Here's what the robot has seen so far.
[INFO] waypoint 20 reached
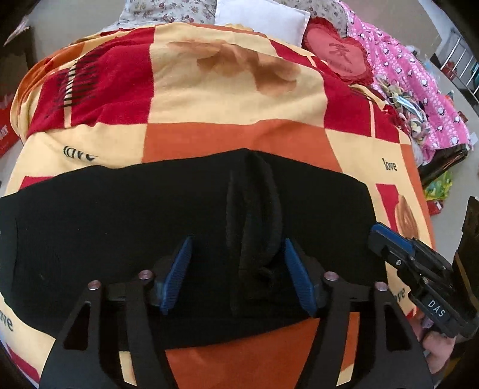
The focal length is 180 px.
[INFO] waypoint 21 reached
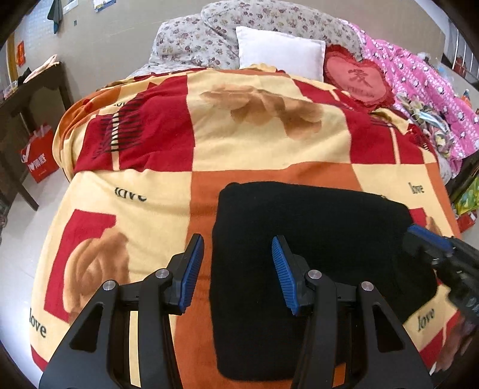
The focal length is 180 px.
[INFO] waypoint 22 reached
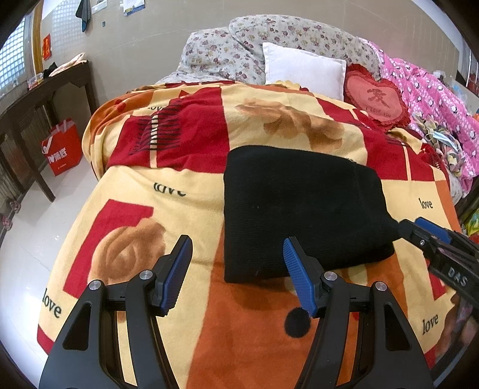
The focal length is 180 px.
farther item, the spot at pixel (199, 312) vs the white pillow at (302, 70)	white pillow at (302, 70)
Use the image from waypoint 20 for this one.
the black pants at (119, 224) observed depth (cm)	11.5
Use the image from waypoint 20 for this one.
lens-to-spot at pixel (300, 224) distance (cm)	13.9
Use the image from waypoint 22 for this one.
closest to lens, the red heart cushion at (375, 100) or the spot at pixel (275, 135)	spot at pixel (275, 135)
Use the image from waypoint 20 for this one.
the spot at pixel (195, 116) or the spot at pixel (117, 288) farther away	spot at pixel (195, 116)
